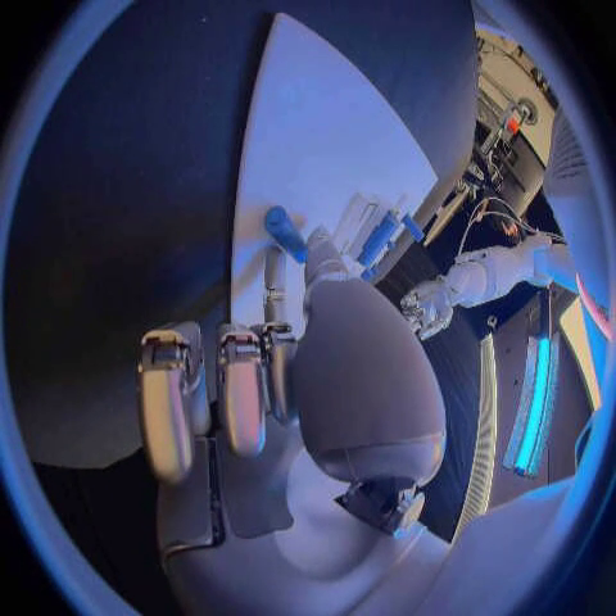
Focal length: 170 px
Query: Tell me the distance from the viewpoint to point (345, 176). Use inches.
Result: 4.5 inches
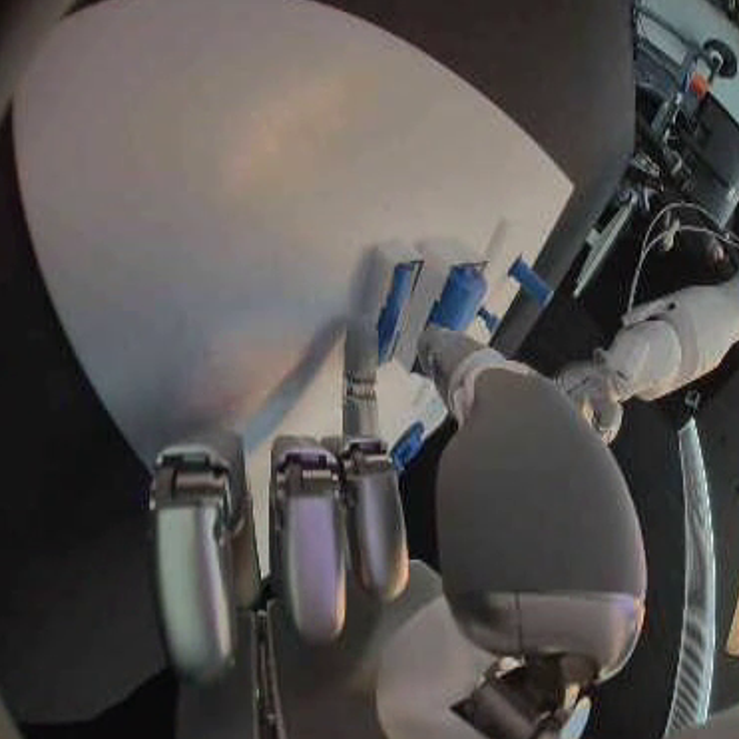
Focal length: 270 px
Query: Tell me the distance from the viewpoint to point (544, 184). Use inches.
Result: 7.0 inches
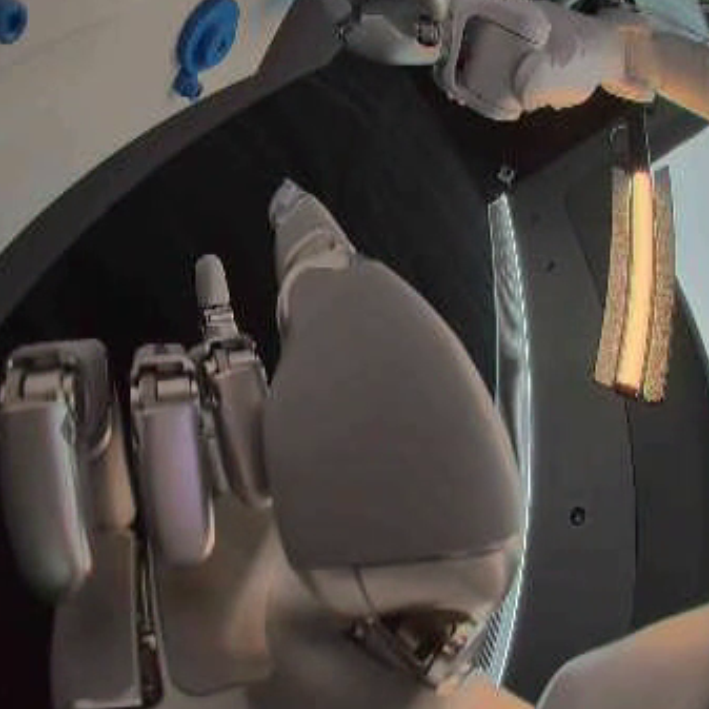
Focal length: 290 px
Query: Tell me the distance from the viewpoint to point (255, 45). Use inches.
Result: 8.7 inches
